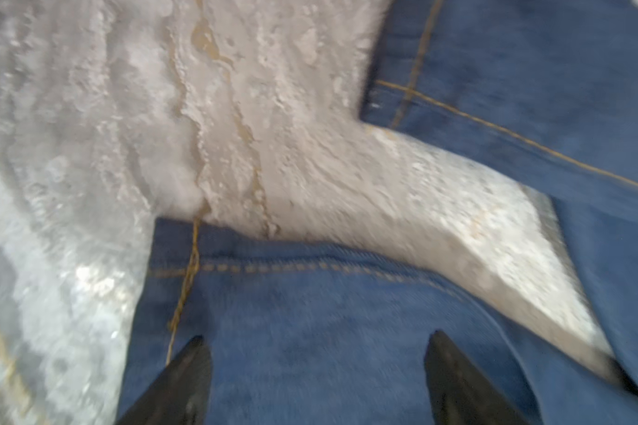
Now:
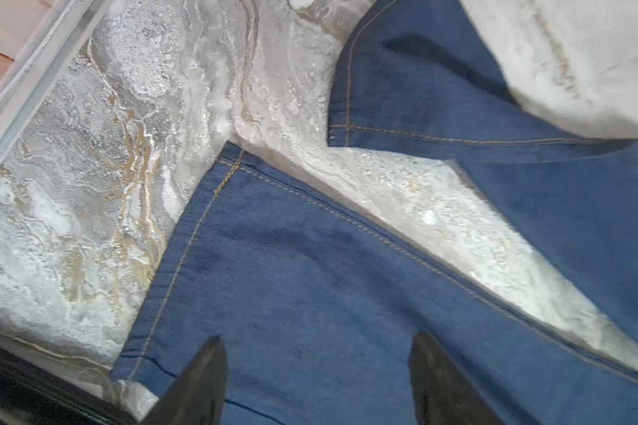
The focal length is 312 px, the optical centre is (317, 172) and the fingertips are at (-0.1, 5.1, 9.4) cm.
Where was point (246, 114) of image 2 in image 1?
[204, 39]
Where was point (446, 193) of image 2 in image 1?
[517, 244]
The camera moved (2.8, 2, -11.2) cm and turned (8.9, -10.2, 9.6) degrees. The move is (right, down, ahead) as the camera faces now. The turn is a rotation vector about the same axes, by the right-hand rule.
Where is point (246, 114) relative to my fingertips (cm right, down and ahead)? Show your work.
In image 1: (204, 39)
Lens distortion: small
Without the rotation = (204, 39) rotated by (-8.9, 10.2, -9.6) degrees = (253, 112)
Disparity in x = 253 − 246 = 7 px, too small to triangulate
Depth ≈ 22.1 cm
Right of the camera ≈ -5.0 cm
Down from the camera ≈ -3.8 cm
From the fingertips = (right, down, depth) − fingertips = (-5.0, -3.8, 22.1) − (-0.1, 5.1, 9.4) = (-4.9, -8.9, 12.7) cm
If I closed now, would that point be between the fingertips? no
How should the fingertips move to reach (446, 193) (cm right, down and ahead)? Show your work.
In image 1: (517, 244)
Lens distortion: small
Without the rotation = (517, 244) rotated by (-8.9, 10.2, -9.6) degrees = (635, 265)
Disparity in x = 635 − 446 = 189 px
Pixels from centre = 635 − 317 = 318 px
Depth = (focal length × move right − pixels from centre × move ahead) / disparity = (312 × 2.8 − 318 × (-11.2)) / 189 = (873.6 − (-3561.6)) / 189 = 4435.2 / 189 = 23.5 cm
Right of the camera = (x − centre x) × depth / focal length = (446 − 317) × 23.5 / 312 = 9.7 cm
Down from the camera = (y − centre y) × depth / focal length = (193 − 172) × 23.5 / 312 = 1.6 cm
From the fingertips = (right, down, depth) − fingertips = (9.7, 1.6, 23.5) − (-0.1, 5.1, 9.4) = (9.8, -3.5, 14.1) cm
If I closed now, would that point be between the fingertips? no
